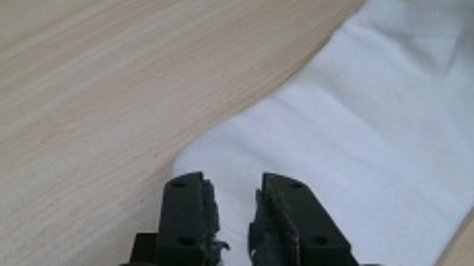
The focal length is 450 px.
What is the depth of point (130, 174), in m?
0.15
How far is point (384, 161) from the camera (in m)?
0.17
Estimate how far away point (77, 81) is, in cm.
17.0
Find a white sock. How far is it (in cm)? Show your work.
Pixel: (407, 114)
Edge pixels: (293, 79), (438, 258)
Apparent size = √((438 − 293)² + (258 − 79)²) = 230 px
Real size ≈ 8.5 cm
Depth = focal length × real size / apparent size = 450 × 8.5 / 230 = 16.6 cm
